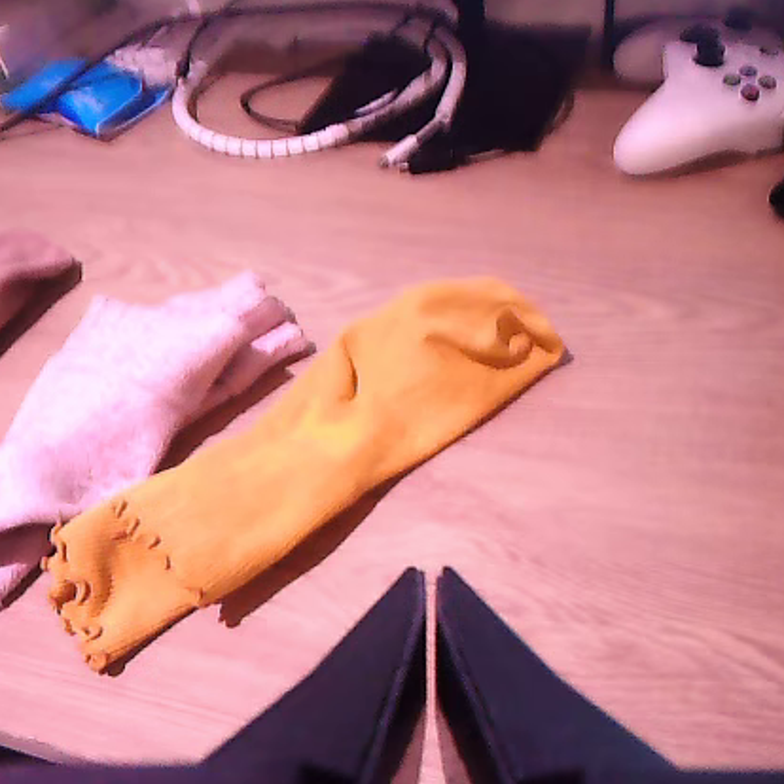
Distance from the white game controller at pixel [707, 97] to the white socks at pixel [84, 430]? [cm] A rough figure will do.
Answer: 39
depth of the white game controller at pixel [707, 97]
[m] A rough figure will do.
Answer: 0.51
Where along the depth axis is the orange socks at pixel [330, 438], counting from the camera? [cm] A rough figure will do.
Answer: 39
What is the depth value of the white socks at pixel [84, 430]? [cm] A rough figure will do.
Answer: 40
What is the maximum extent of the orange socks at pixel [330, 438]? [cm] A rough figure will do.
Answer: 25
